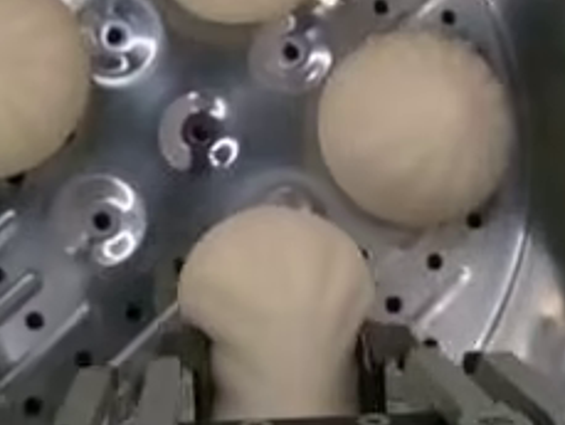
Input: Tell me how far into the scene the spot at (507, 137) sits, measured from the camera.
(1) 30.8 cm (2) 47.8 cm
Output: (1) 30.8 cm
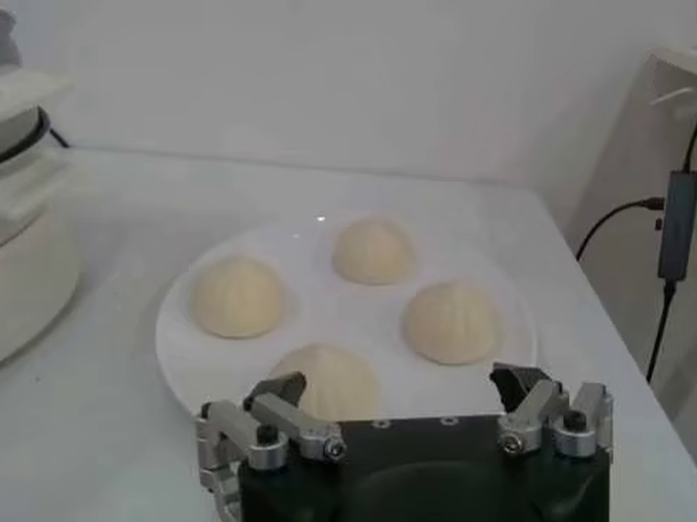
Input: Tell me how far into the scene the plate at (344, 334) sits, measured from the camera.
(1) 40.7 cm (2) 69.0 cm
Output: (1) 40.7 cm
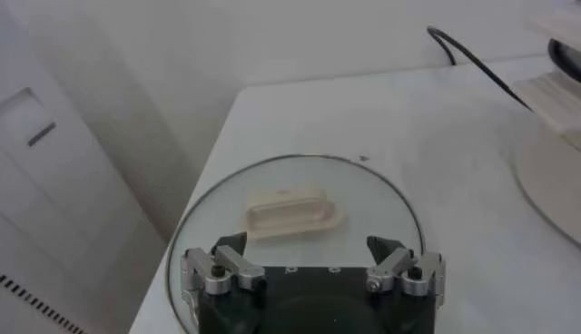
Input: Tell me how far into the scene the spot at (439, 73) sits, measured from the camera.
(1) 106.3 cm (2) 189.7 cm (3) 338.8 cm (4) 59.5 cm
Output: (4) 59.5 cm
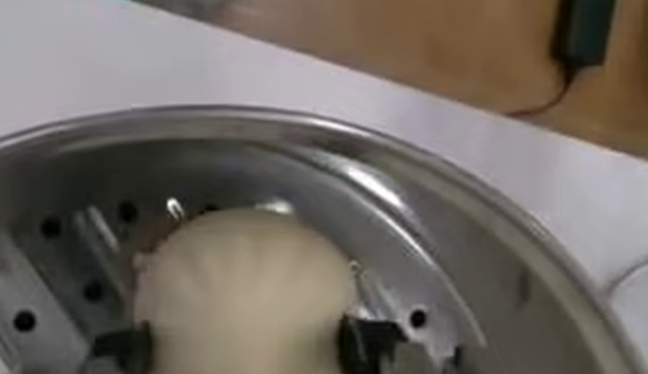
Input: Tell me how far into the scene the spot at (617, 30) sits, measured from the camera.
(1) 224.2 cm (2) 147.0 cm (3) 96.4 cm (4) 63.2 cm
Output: (2) 147.0 cm
